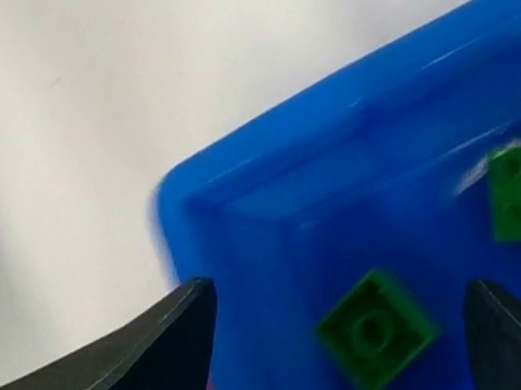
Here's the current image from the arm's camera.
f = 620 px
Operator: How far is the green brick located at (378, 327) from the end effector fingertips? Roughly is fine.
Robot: ~7 centimetres
